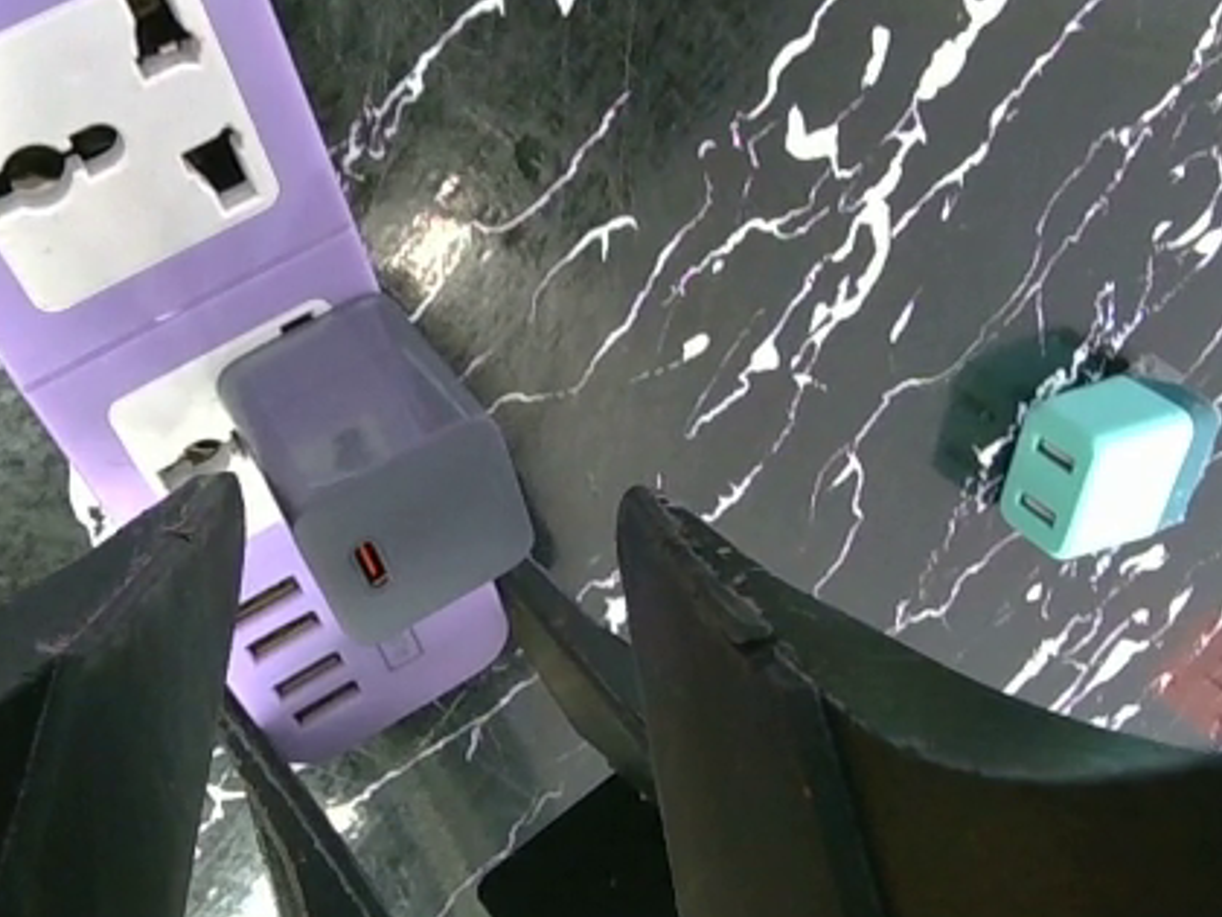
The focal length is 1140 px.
Input: Suppose the grey charger is rotated so it points at the teal plug. Does it then point left or right in the camera's view?
Output: Right.
Input: In standard pixel coordinates, does the grey charger have a smaller x-coordinate than the teal plug?
Output: Yes.
